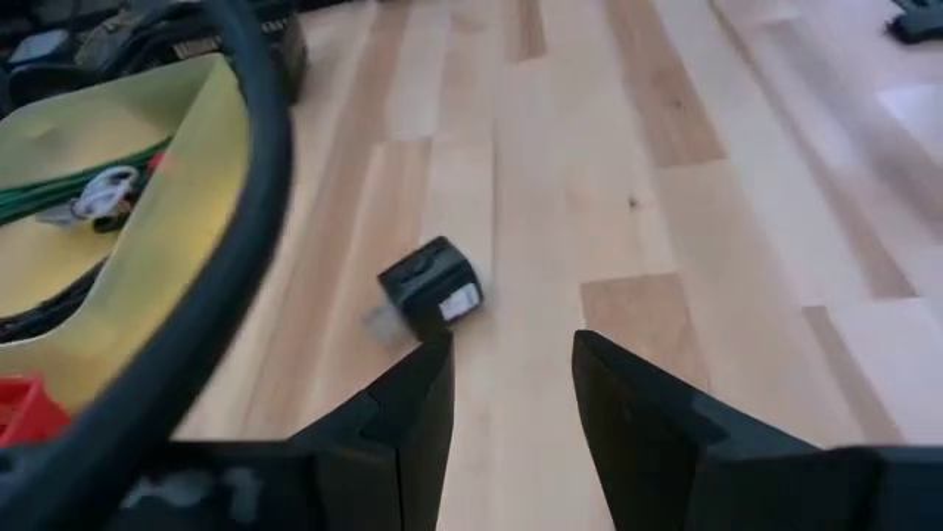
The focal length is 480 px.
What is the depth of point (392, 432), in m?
0.062
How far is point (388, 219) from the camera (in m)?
0.296
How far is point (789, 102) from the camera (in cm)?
28.6
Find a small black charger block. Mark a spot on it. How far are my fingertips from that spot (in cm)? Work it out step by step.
Where the fingertips would meet: at (518, 353), depth ≈ 11.0 cm
Small black charger block: at (430, 282), depth ≈ 21.3 cm
Forward = object depth - fingertip depth = 21.3 - 11.0 = 10.3 cm
Right of the fingertips ≈ -3.0 cm
Down from the fingertips ≈ -1.4 cm
Total distance = sqrt(forward^2 + right^2 + down^2) = sqrt(10.3^2 + (-3.0)^2 + (-1.4)^2) = 10.8 cm
